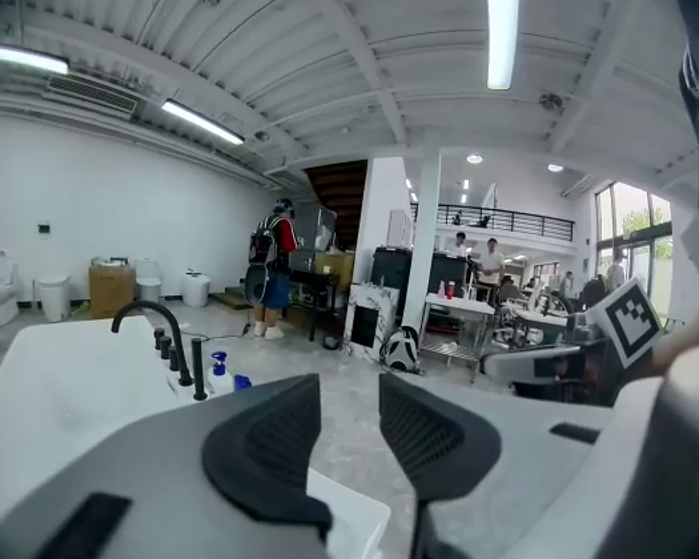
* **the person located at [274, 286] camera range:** 2.11 m
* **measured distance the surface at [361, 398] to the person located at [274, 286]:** 1.42 m
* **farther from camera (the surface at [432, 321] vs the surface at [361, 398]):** the surface at [432, 321]
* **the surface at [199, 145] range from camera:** 2.60 m
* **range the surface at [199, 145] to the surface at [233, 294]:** 2.84 m
